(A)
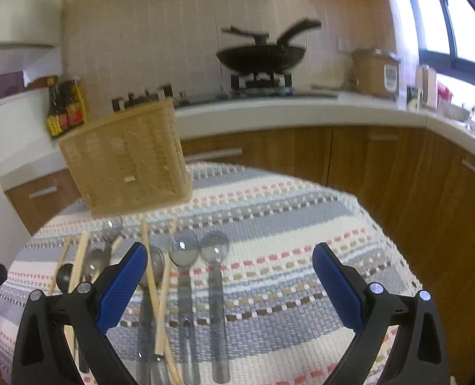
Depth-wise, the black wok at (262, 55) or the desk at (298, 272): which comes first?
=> It looks like the desk is nearer.
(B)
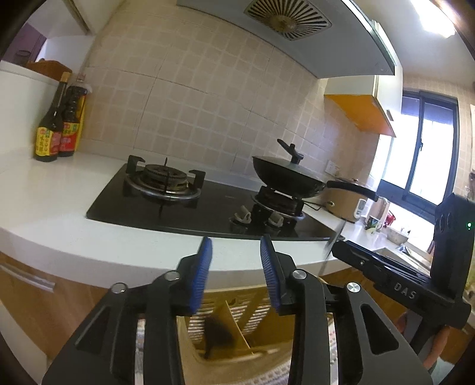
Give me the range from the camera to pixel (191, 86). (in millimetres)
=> Estimated at 641 millimeters.
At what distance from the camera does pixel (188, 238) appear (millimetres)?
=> It's about 287 millimeters away.
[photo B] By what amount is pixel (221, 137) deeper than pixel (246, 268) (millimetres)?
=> Roughly 520 millimeters farther from the camera.
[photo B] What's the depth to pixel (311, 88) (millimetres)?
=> It's roughly 870 millimeters from the lens.
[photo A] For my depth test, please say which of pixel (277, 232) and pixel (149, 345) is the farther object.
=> Pixel (277, 232) is more distant.
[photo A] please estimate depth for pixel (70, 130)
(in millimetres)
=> That's 627 millimeters.
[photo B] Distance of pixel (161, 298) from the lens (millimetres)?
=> It's about 62 millimeters away.
